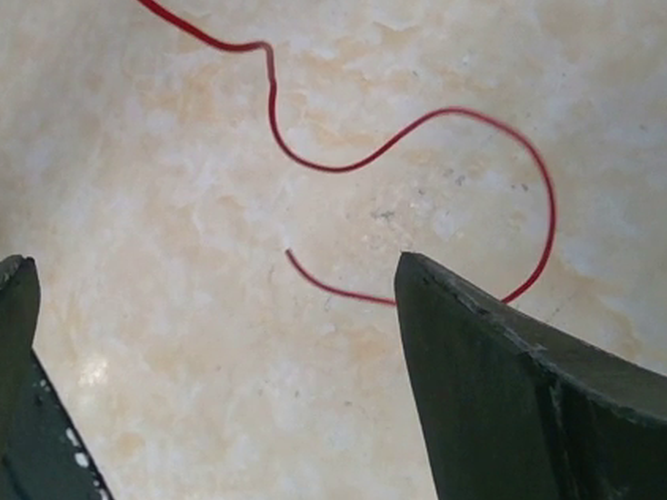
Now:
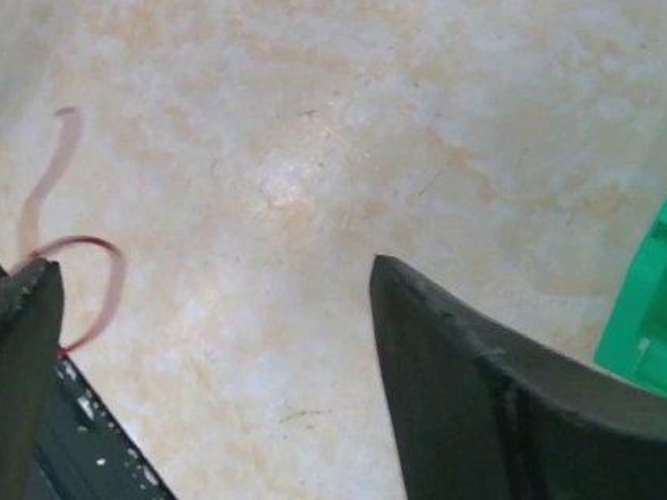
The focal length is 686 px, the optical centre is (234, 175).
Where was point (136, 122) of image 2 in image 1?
[186, 212]
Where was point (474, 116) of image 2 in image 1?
[608, 234]
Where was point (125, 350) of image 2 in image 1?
[167, 487]
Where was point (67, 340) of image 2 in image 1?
[104, 465]
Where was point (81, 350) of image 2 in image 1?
[118, 473]
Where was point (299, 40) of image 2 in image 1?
[375, 122]
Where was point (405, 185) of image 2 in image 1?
hidden
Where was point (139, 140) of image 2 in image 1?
[189, 233]
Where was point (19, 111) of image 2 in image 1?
[67, 190]
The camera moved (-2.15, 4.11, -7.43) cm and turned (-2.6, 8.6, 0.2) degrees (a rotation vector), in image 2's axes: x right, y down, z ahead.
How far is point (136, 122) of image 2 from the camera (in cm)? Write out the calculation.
Match in image 1: (186, 212)
Lens distortion: small
Corrected for the turn = (186, 212) rotated by (2.6, -8.6, -0.2) degrees = (81, 182)
Shift in y = 182 − 122 = 60 px
Pixels from centre = 182 − 175 = 7 px
Depth = (focal length × move down − pixels from centre × move ahead) ÷ shift = (686 × 4.11 − 7 × (-7.43)) ÷ 60 = (2819.46 − (-52.01)) ÷ 60 = 2871.47 ÷ 60 = 47.9 cm
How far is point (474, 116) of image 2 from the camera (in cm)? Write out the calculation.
Match in image 1: (608, 234)
Lens distortion: small
Corrected for the turn = (608, 234) rotated by (2.6, -8.6, -0.2) degrees = (483, 199)
Shift in y = 199 − 116 = 83 px
Pixels from centre = 199 − 175 = 24 px
Depth = (focal length × move down − pixels from centre × move ahead) ÷ shift = (686 × 4.11 − 24 × (-7.43)) ÷ 83 = (2819.46 − (-178.32)) ÷ 83 = 2997.78 ÷ 83 = 36.1 cm
